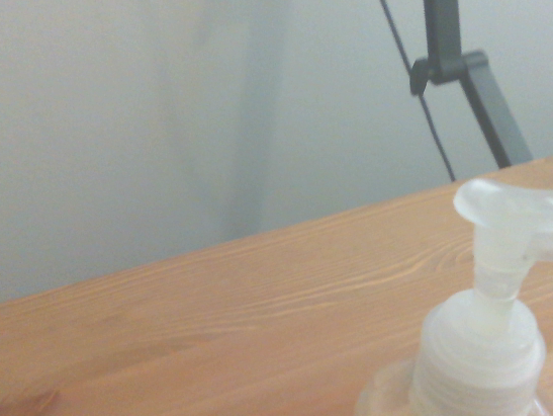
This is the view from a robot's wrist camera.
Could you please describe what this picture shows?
A bottle with a translucent pump top is in front of a wooden tabletop, with a pale wall, a dark jointed arm and a thin cable behind it.

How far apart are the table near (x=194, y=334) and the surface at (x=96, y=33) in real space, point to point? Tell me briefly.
Approximately 35.6 centimetres.

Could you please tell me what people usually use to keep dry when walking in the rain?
An umbrella

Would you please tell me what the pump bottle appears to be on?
A wooden tabletop

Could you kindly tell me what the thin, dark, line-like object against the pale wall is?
It looks like a cable.

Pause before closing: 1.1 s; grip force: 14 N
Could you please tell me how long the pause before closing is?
1.1 s

